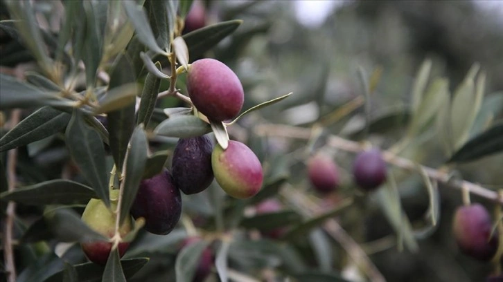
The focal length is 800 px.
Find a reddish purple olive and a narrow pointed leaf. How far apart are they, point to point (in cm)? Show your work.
Reddish purple olive: at (104, 229), depth ≈ 24.8 cm
Narrow pointed leaf: at (134, 170), depth ≈ 23.6 cm
Difference in the image plane ≈ 2.2 cm
Depth difference = 24.8 - 23.6 = 1.2 cm
Distance = sqrt(difference in the image plane^2 + depth difference^2) = sqrt(2.2^2 + 1.2^2) = 2.5 cm
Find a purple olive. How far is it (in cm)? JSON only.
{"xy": [158, 203], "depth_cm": 25.1}
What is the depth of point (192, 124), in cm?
24.1
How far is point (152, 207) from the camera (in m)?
0.25
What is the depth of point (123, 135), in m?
0.24
